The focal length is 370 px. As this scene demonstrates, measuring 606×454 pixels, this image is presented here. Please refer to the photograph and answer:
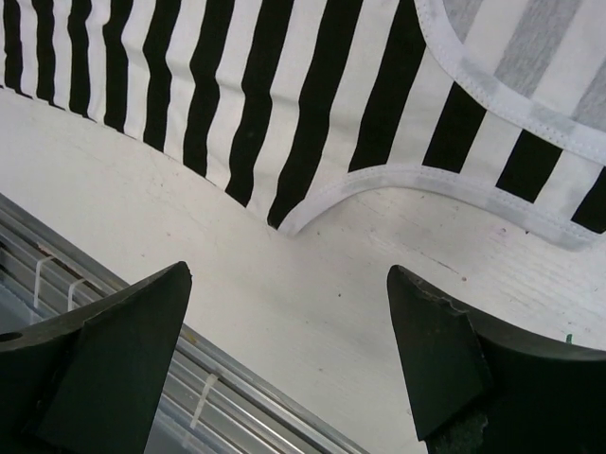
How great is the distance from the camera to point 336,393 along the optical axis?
26.9 centimetres

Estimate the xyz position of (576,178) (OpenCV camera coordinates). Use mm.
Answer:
(132, -26, 177)

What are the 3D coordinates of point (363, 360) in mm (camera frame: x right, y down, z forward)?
(41, 87, 252)

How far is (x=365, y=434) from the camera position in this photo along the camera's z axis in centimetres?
26.9

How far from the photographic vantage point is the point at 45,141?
1.042ft

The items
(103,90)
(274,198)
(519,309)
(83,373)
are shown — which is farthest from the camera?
(103,90)

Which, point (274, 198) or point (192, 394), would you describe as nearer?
point (274, 198)

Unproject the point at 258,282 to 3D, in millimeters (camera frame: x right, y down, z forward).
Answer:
(-32, 36, 269)

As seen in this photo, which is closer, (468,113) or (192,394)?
(468,113)

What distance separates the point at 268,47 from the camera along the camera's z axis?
218mm

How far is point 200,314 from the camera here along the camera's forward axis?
30.1cm

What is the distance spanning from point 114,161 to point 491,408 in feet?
1.000

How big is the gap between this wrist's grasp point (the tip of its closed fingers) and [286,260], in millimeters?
105

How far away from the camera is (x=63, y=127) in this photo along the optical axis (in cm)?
30.5

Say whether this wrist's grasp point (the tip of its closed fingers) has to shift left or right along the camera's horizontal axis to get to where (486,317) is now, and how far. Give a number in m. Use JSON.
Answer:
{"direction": "right", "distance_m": 0.052}

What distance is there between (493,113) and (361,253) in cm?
10.5

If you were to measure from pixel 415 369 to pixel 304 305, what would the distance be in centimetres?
14.8

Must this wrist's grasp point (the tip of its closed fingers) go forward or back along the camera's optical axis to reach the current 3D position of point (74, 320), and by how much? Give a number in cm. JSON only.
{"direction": "back", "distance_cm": 6.2}

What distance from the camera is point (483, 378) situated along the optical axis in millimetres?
72

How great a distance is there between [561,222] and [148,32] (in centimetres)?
27.5

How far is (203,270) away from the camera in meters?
0.287

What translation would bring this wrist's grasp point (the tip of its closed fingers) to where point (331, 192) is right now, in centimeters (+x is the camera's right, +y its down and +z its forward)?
(2.4, -4.1, 7.8)

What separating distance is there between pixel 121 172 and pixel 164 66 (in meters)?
0.093

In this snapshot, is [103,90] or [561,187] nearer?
[561,187]

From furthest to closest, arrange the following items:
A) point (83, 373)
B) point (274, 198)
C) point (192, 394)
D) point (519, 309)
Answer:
point (192, 394) → point (274, 198) → point (519, 309) → point (83, 373)

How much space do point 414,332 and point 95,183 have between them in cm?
29.3

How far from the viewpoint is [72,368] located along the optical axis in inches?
2.94
